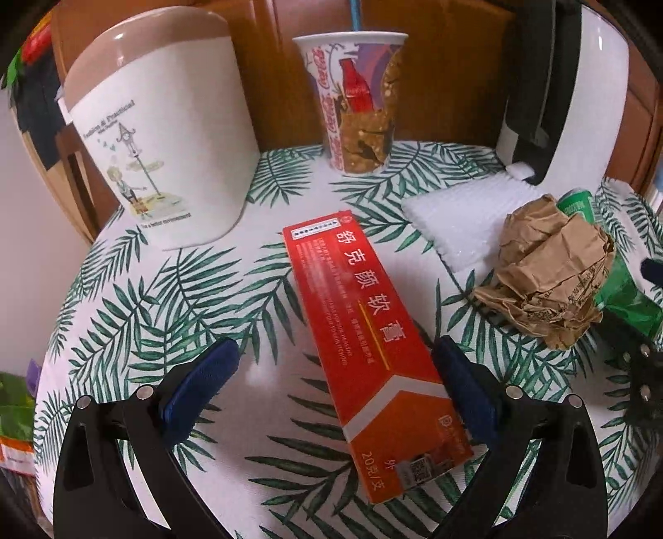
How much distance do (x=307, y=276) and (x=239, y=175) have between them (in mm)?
129

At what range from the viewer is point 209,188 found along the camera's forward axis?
0.154m

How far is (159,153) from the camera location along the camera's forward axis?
11.6cm

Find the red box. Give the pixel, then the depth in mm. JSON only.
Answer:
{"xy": [369, 332], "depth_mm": 97}

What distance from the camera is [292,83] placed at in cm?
20.4

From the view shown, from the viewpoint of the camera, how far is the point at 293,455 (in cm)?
9.4

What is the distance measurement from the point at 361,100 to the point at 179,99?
0.122 meters

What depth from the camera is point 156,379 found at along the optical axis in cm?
11.9

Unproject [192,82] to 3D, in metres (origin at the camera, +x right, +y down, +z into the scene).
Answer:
(-0.082, -0.112, 0.105)

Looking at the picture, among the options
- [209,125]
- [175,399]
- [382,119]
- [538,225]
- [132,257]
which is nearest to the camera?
[175,399]

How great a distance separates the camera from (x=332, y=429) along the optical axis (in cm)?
10.1

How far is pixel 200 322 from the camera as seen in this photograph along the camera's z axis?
0.142 metres

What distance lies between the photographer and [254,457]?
9.3cm

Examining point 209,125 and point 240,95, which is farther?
point 240,95

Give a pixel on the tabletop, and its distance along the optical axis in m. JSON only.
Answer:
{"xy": [174, 299], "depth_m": 0.155}

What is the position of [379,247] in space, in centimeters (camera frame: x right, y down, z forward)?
(3.3, -1.5, 16.3)

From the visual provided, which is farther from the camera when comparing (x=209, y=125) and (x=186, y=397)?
(x=209, y=125)

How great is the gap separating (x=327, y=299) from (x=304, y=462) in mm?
78

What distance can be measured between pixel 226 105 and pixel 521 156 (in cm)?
26.8
